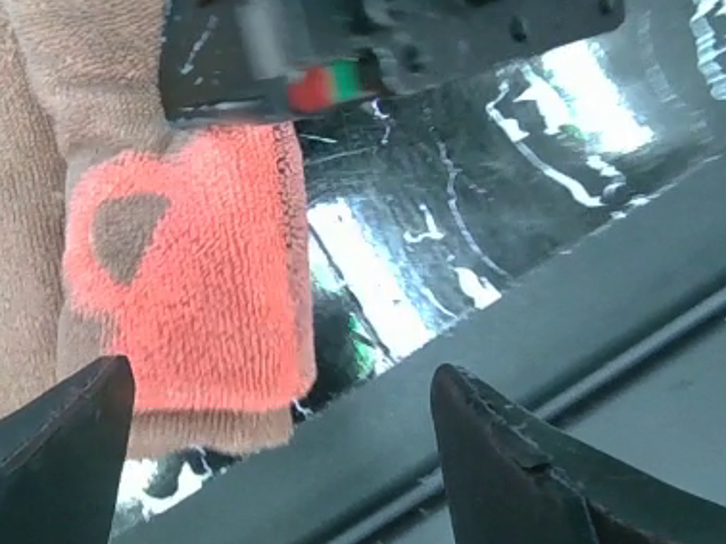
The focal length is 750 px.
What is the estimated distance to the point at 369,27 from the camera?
3.59 inches

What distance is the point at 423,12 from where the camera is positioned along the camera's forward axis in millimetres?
95

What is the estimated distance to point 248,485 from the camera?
21.7cm

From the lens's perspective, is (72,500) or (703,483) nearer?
(72,500)

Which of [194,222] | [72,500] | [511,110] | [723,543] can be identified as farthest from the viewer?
[511,110]

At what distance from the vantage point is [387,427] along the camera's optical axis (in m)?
0.22

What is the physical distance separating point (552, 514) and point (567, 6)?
7.1cm

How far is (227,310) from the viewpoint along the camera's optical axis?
0.570 feet

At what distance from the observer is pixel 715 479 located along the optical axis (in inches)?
9.04

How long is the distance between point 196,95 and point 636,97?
0.14 m

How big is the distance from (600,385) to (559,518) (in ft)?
0.50

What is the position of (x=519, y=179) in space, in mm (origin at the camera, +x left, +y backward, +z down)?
(-45, -224, -27)

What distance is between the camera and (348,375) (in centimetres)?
21.7

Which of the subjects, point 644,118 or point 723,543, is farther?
point 644,118

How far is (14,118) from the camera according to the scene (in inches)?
7.62

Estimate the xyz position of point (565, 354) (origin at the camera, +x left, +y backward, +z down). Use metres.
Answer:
(-0.061, -0.232, 0.025)

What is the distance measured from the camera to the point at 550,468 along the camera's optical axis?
0.312ft

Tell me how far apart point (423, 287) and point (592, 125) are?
6.8cm

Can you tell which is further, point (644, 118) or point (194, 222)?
point (644, 118)

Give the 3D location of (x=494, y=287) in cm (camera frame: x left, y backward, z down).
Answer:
(-3.8, -22.3, 0.5)

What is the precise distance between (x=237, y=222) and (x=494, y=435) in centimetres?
8.5

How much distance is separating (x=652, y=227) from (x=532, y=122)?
49mm

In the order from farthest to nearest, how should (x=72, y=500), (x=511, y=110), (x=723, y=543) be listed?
1. (x=511, y=110)
2. (x=72, y=500)
3. (x=723, y=543)
